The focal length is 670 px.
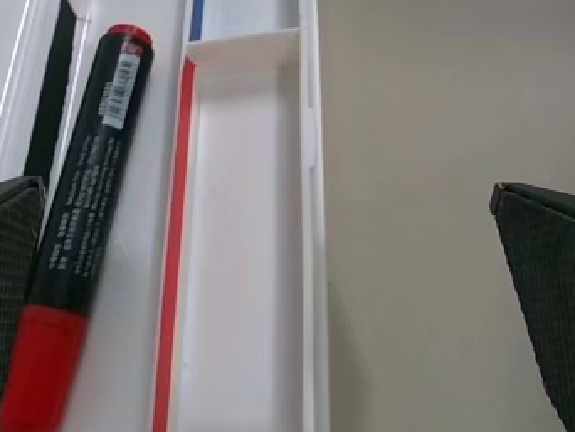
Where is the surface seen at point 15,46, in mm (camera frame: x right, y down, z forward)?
(-80, -50, 185)

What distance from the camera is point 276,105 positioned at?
0.594 ft

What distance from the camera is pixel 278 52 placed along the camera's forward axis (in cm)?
18.0

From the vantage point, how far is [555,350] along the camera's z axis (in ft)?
0.295

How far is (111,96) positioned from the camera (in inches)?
6.91

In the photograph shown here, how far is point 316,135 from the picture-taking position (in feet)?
0.544

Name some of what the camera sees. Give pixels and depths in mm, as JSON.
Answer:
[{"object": "red cap", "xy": [39, 377], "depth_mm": 147}]

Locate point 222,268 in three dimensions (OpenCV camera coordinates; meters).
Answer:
(-0.017, 0.013, 0.170)

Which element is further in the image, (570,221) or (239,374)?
(239,374)

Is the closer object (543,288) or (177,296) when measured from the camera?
(543,288)

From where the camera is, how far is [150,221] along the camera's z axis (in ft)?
0.567

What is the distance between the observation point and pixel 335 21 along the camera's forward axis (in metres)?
0.197

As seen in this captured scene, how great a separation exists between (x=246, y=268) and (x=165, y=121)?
0.160 feet

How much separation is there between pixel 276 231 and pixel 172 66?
61 millimetres

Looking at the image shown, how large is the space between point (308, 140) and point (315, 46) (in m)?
0.032

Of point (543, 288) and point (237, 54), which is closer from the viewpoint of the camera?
point (543, 288)

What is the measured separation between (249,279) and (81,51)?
9.1cm

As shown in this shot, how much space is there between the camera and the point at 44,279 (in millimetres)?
153
